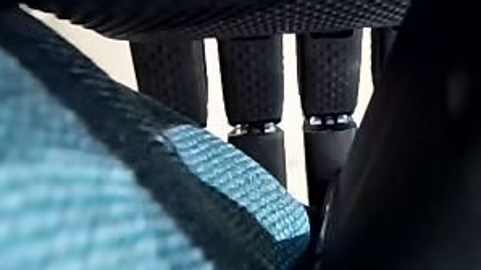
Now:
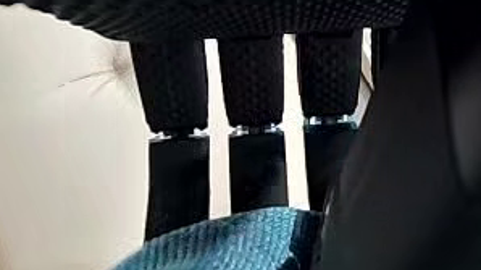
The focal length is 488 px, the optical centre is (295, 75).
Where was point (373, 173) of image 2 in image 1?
on the gripper
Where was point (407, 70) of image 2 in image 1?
on the gripper
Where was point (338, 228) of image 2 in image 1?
on the gripper
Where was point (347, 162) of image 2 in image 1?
on the gripper
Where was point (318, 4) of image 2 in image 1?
on the gripper
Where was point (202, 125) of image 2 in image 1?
on the gripper
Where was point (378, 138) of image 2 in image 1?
on the gripper
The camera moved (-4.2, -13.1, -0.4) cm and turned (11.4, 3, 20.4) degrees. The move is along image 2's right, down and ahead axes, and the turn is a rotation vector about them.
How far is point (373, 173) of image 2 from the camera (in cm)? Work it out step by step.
Match in image 1: it moves with the camera, so can't triangulate
Estimated depth ~ 6.6 cm
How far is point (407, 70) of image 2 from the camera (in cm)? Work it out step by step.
Match in image 1: it moves with the camera, so can't triangulate
Estimated depth ~ 6.3 cm
